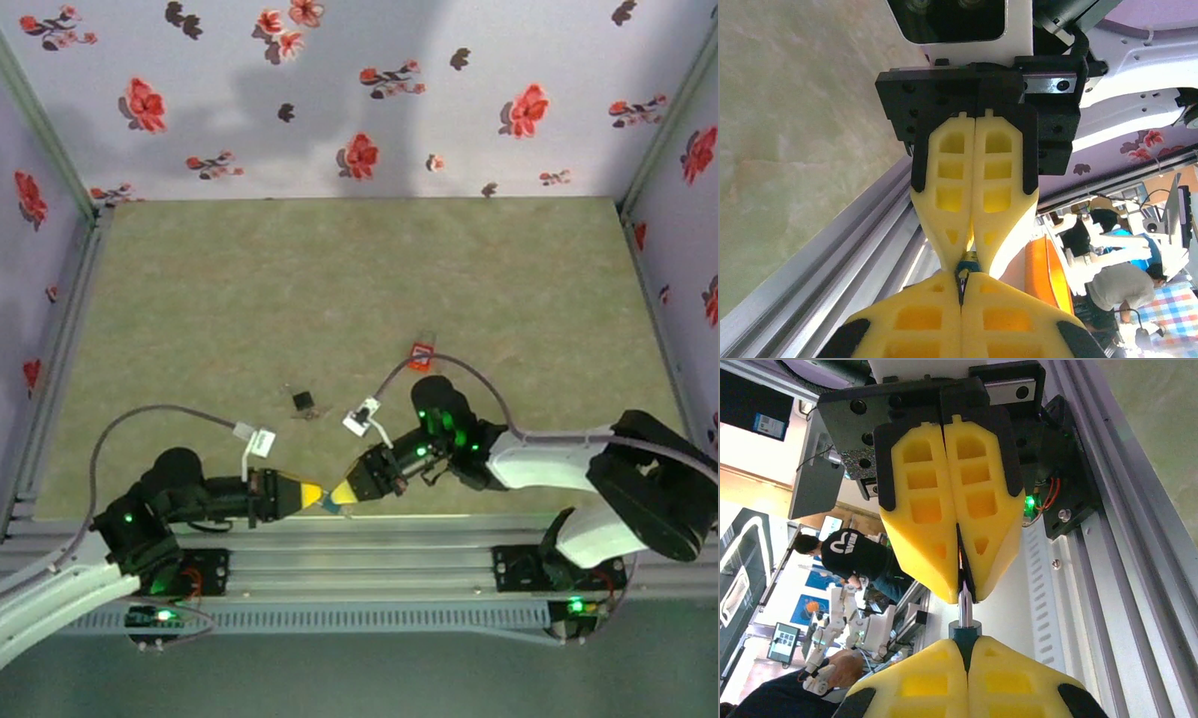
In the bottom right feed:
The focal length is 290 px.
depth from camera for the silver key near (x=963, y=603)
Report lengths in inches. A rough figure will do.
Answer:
4 in
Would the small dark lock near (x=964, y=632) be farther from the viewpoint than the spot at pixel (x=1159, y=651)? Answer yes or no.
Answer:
No
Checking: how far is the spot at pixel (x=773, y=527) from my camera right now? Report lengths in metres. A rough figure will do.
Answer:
3.90 m
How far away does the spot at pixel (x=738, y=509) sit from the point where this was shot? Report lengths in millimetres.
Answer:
3804 mm
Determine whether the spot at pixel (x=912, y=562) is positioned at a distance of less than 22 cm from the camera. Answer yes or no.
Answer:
Yes
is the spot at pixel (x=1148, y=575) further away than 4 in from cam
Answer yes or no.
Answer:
Yes
